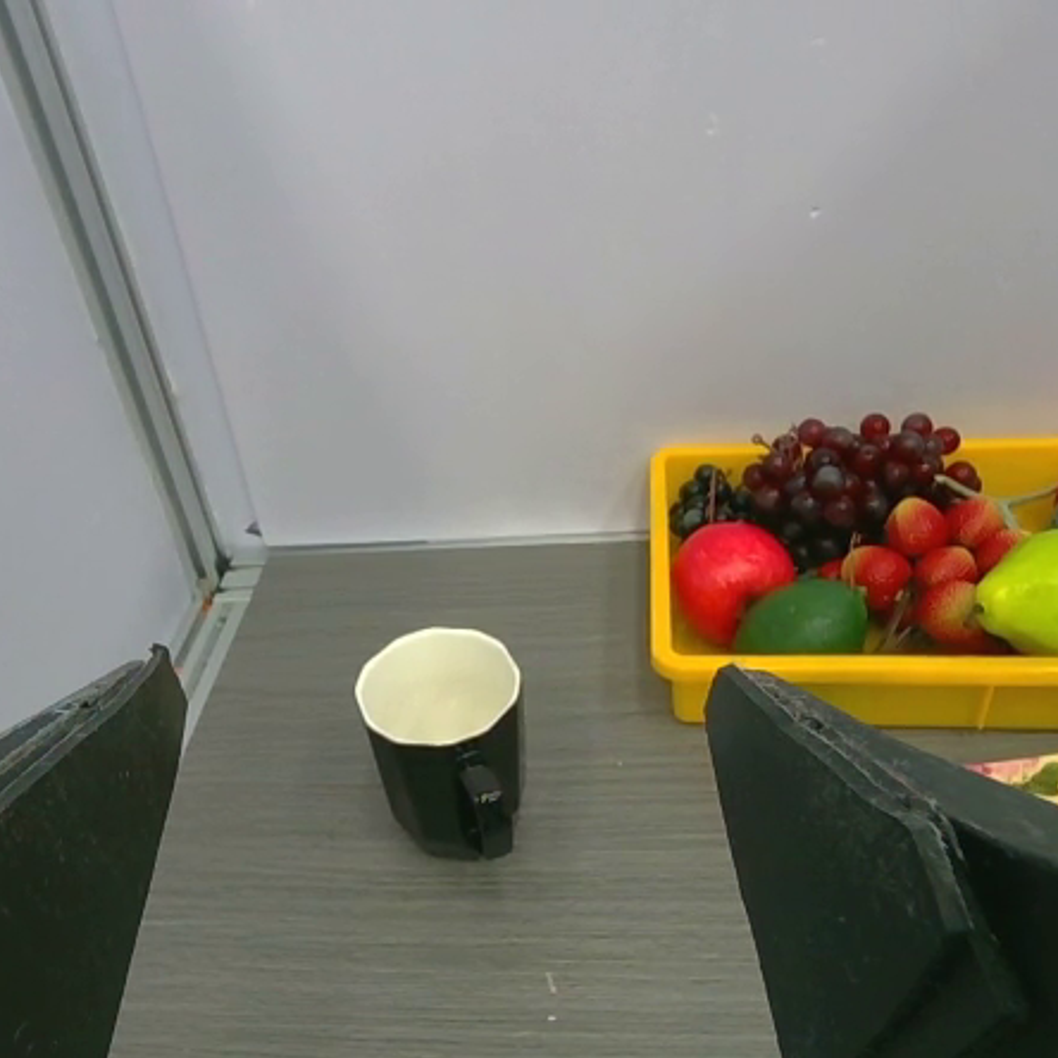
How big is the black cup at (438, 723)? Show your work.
True span ≈ 12.1 cm
Endpoints: (436, 629), (443, 856)
Span in pixels = √((443 - 436)² + (856 - 629)²) = 227 px
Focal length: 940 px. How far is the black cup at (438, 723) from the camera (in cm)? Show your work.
Distance from the camera = focal length × true span / span in pixels = 940 × 12.1 / 227 = 50.1 cm
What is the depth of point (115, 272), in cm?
65.1
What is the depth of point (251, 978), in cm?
47.0
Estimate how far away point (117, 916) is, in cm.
12.0
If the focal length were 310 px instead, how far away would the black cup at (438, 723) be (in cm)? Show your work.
Distance from the camera = focal length × true span / span in pixels = 310 × 12.1 / 227 = 16.5 cm
